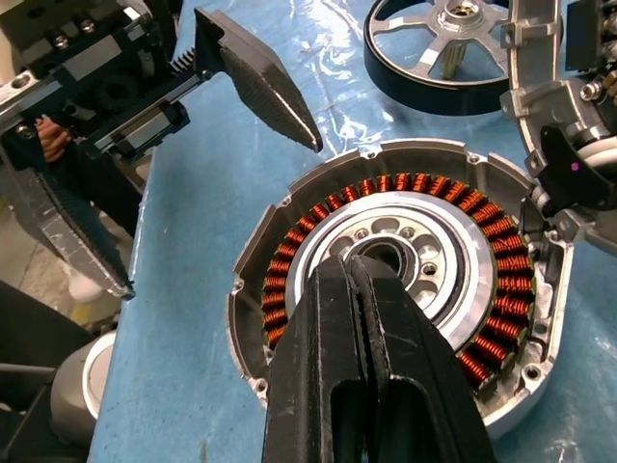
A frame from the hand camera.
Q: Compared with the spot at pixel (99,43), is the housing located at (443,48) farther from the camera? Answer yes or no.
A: Yes.
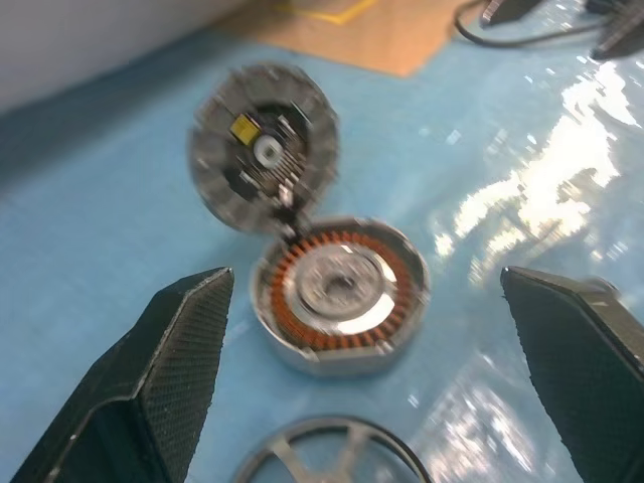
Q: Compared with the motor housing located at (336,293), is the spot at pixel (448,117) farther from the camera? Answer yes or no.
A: Yes.
